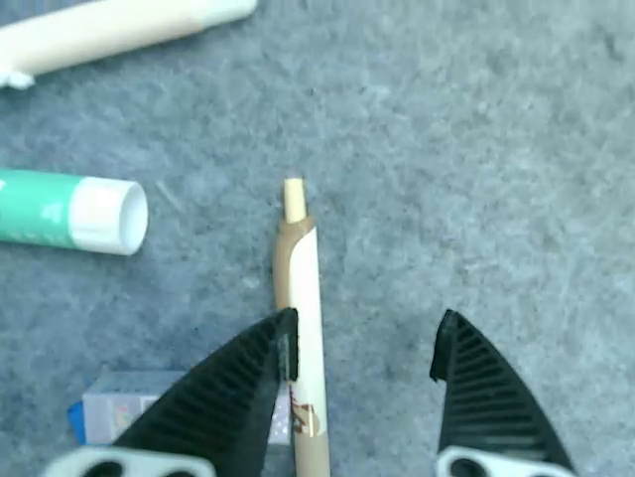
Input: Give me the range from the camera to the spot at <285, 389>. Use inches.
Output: Roughly 5.2 inches.
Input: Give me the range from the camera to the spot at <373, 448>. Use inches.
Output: Roughly 5.8 inches.
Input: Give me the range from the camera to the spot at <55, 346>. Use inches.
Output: Roughly 5.5 inches.
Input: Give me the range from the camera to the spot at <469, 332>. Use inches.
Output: Roughly 4.4 inches.
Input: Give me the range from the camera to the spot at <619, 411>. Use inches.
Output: Roughly 5.7 inches.
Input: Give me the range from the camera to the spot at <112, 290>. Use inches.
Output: Roughly 5.4 inches.
